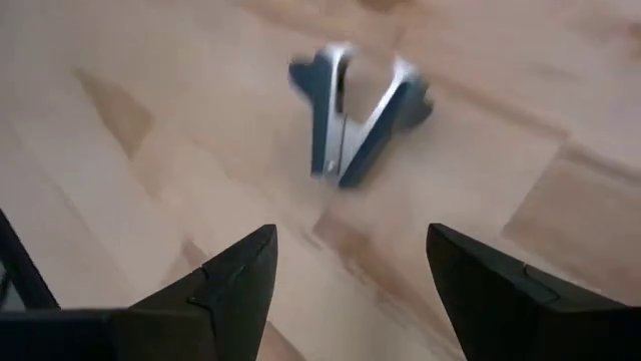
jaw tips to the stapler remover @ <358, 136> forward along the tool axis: 4 cm
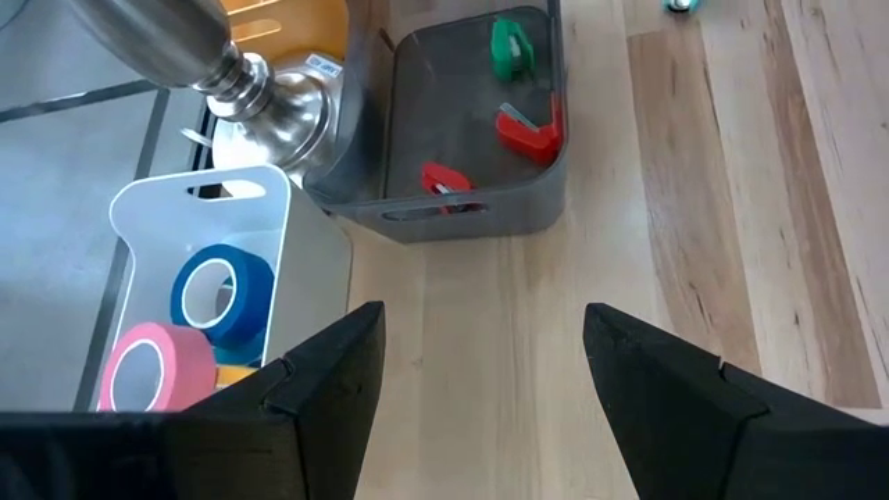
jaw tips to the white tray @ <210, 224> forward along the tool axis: 21 cm
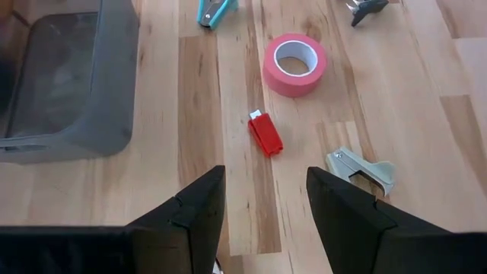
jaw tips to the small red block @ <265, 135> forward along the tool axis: 11 cm
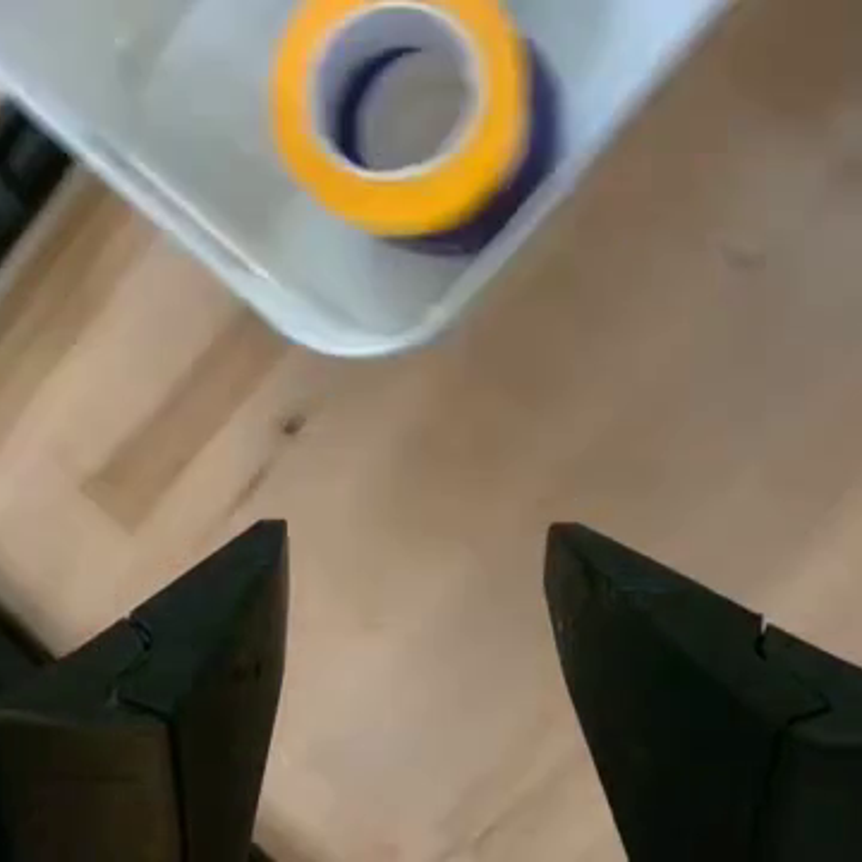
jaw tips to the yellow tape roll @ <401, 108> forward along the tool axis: 12 cm
